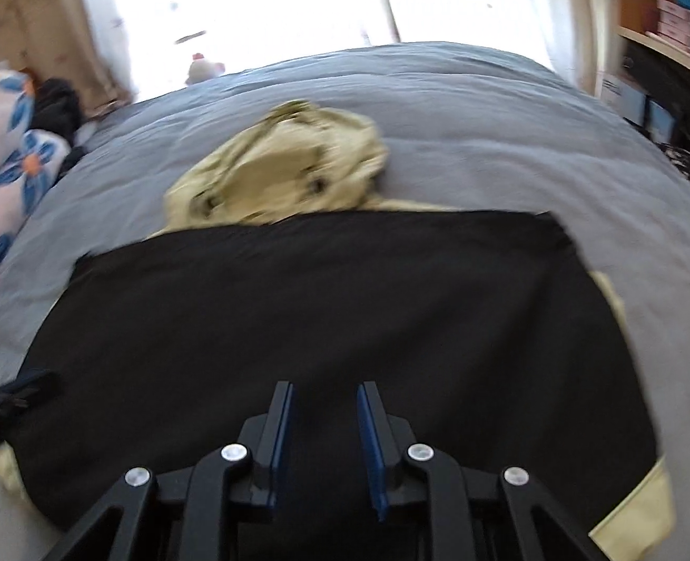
The z-distance from the camera to the surface at [585, 322] is 7.0 inches.
The z-distance from the camera to the surface at [346, 178] is 12.1 inches.
The z-distance from the camera to the surface at [244, 220] is 12.5 inches.
The z-distance from the camera to the surface at [491, 226] is 9.8 inches.
